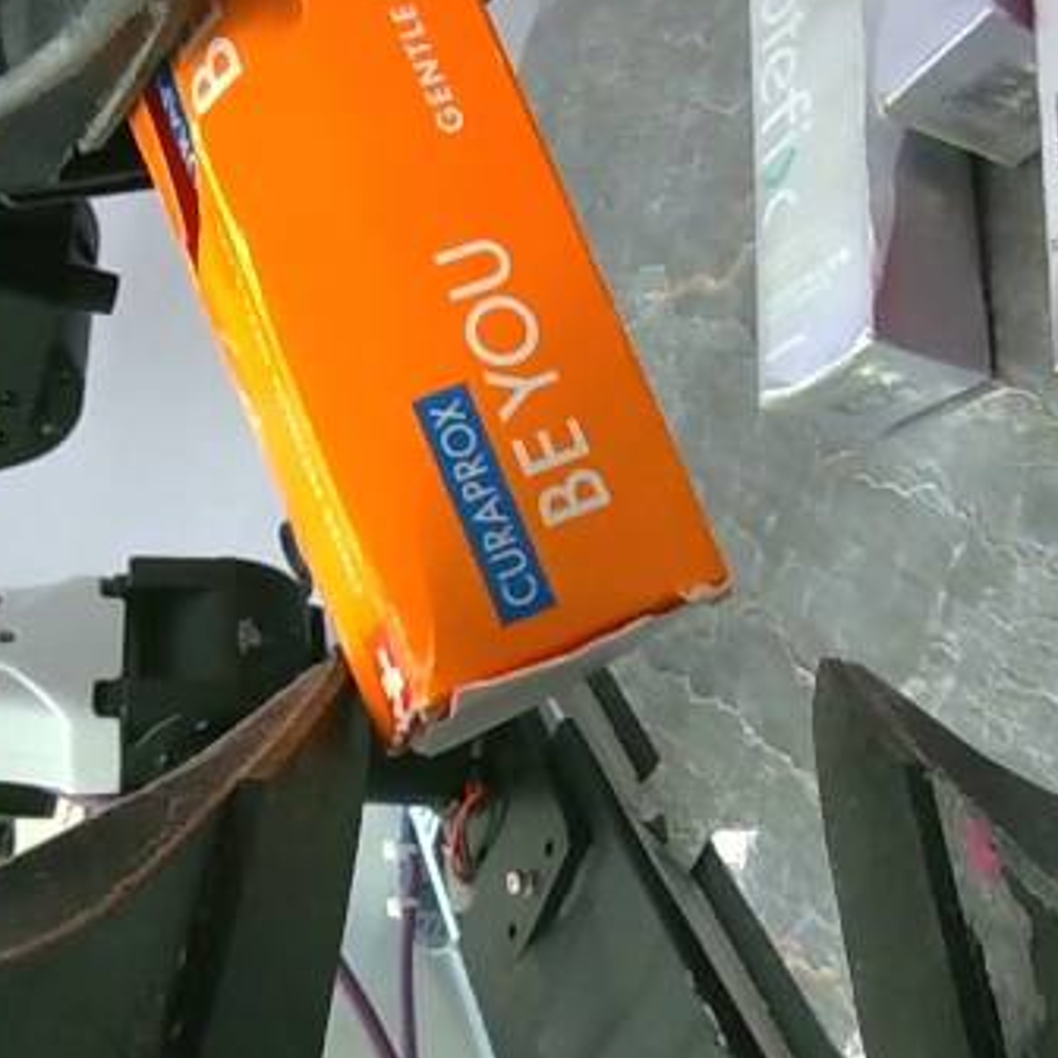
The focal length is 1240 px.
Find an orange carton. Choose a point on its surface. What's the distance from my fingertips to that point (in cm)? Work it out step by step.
Where the fingertips would meet: pixel (592, 691), depth: about 14.9 cm
Orange carton: pixel (470, 451), depth: about 13.1 cm
Forward = object depth - fingertip depth = 13.1 - 14.9 = -1.8 cm
Right of the fingertips: about -1.3 cm
Down from the fingertips: about -2.8 cm
Distance = sqrt(forward^2 + right^2 + down^2) = sqrt((-1.8)^2 + (-1.3)^2 + (-2.8)^2) = 3.6 cm
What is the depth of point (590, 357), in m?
0.133
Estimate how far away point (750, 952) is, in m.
0.344
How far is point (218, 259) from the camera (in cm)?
13.6
